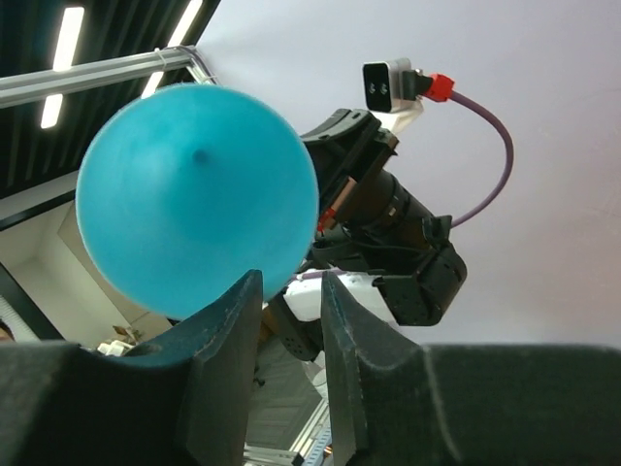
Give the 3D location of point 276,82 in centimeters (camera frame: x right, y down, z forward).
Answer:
(-6.4, -30.1, 76.4)

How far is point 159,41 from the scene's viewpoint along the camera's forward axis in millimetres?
2821

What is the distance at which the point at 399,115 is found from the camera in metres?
0.310

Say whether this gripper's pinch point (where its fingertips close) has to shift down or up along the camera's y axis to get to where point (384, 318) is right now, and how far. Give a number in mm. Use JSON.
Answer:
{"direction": "down", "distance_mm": 76}

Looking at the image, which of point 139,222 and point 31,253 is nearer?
point 139,222

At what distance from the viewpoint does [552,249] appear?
62.4 cm

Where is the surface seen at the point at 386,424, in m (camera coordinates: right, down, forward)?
(0.009, 0.023, 0.045)

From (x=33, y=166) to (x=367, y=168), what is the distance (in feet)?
12.700

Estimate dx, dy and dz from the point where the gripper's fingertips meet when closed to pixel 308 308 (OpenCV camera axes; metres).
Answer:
(0.007, 0.086, 0.364)

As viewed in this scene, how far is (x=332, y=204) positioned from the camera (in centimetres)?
29.2

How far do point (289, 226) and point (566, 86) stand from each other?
1.751 ft

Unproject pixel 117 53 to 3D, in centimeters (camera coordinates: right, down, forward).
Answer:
(-133.6, -124.5, 263.2)

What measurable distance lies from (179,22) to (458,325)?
292.8 cm

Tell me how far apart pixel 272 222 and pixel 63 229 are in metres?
4.702

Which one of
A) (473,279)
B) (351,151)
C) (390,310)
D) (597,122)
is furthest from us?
(473,279)

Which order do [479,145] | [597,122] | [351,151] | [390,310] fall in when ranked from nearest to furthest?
[351,151] < [390,310] < [597,122] < [479,145]

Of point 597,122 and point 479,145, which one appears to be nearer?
point 597,122

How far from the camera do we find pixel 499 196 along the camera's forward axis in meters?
0.631

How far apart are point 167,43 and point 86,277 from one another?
2.621 metres

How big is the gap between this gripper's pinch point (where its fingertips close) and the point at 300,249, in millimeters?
25

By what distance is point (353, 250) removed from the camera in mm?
383

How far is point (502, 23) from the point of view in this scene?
0.515m

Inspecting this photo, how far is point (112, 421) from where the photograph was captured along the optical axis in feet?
0.131

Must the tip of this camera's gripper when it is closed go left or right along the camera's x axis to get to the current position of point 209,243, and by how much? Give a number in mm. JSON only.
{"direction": "left", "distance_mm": 37}

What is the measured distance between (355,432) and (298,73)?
2.451ft

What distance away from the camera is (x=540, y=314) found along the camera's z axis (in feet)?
2.270

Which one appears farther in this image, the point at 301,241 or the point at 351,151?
the point at 351,151
